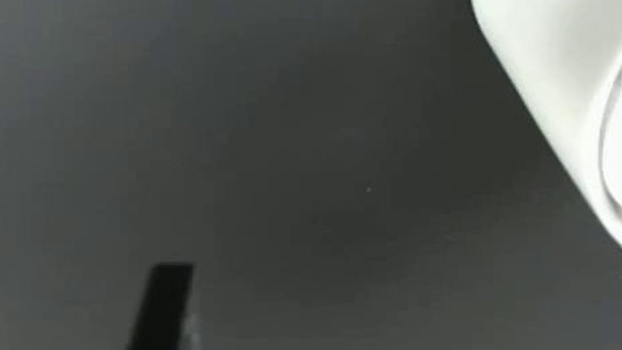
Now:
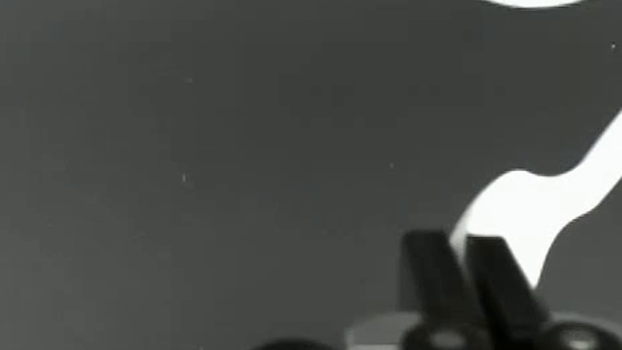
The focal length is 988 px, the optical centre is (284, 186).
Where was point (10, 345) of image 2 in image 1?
out of view
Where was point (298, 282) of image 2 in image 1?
out of view
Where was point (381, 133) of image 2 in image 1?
out of view
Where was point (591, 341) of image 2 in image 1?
on the gripper
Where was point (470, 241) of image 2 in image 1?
on the gripper
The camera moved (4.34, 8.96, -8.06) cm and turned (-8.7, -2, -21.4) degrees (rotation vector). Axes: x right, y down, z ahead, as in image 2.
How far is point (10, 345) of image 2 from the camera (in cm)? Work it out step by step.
Match in image 1: out of view, so can't triangulate
Depth by eye ≈ 63.1 cm
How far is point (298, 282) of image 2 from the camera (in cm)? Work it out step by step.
Match in image 1: out of view, so can't triangulate
Depth by eye ≈ 56.8 cm
